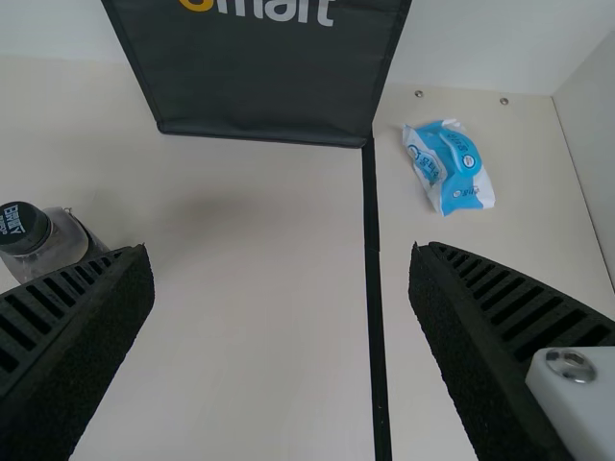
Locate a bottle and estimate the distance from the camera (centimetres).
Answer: x=53, y=245, 30.3 cm
